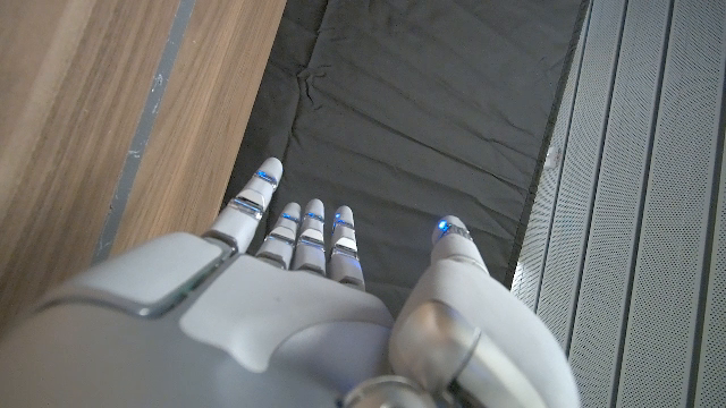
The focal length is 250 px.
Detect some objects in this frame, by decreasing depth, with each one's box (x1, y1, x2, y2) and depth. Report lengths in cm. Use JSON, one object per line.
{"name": "grey perforated metal panel", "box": [512, 14, 589, 311], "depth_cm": 149.9}
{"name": "grey perforated metal panel", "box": [537, 0, 625, 349], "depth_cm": 135.1}
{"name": "grey perforated metal panel", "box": [569, 1, 670, 407], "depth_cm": 111.1}
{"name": "dark grey fabric sheet", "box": [226, 0, 584, 314], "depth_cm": 69.1}
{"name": "brown wooden panel", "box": [113, 0, 285, 253], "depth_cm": 30.1}

